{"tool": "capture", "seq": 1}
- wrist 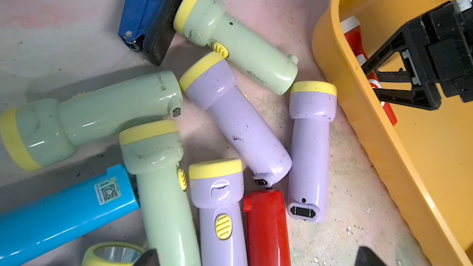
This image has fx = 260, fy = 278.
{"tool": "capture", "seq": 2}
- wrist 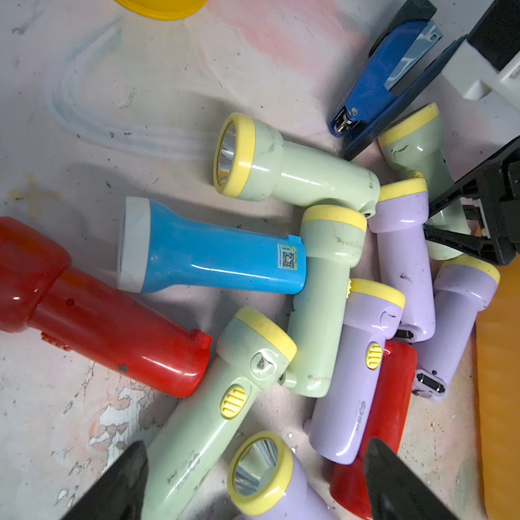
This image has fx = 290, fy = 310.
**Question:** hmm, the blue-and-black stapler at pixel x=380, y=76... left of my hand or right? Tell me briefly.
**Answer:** It's right for the blue-and-black stapler at pixel x=380, y=76.

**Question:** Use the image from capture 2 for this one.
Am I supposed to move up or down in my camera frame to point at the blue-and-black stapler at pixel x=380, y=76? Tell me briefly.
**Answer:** Up in the wrist-cam view.

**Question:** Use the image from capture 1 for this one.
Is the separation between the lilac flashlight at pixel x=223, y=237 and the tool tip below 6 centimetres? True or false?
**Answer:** False

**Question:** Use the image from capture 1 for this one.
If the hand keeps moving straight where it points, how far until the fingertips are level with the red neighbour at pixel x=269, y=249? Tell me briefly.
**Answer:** I'd say 7.9 centimetres.

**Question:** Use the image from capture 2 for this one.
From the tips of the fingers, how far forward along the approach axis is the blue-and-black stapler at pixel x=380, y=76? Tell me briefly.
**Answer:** Around 21.0 centimetres to go.

